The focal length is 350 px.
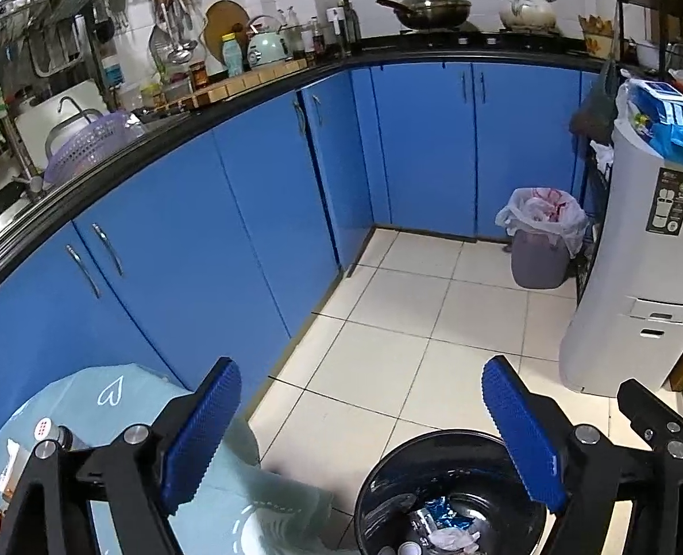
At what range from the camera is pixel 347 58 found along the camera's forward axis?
1176 mm

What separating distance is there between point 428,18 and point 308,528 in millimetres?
1562

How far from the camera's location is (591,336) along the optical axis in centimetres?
71.4

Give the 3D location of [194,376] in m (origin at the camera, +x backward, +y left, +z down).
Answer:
(-0.772, 0.352, 0.234)

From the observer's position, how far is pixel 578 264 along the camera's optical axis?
3.462 ft

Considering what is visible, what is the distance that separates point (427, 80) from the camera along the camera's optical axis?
1.069 m

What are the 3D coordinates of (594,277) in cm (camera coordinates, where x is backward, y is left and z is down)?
(-70.6, -61.4, 0.0)

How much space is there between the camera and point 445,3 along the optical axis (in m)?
1.017

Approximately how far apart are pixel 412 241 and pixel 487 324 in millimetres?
556

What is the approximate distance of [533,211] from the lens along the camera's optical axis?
103.2 centimetres

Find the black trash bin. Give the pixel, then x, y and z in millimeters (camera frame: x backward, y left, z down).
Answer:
(451,511), at (-485, -181, 397)

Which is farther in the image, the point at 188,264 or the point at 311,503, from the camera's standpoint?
the point at 188,264

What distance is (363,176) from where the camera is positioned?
141.4 centimetres

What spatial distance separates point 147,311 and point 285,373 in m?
0.559

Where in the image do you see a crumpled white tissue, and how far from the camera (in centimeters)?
(451, 539), 44.3 centimeters

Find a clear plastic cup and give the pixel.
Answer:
(412, 551)

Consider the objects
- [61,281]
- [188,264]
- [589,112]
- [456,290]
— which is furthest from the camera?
[456,290]

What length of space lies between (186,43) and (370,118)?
0.790m

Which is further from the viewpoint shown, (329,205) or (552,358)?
(329,205)

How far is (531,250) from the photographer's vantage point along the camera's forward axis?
1.071 metres
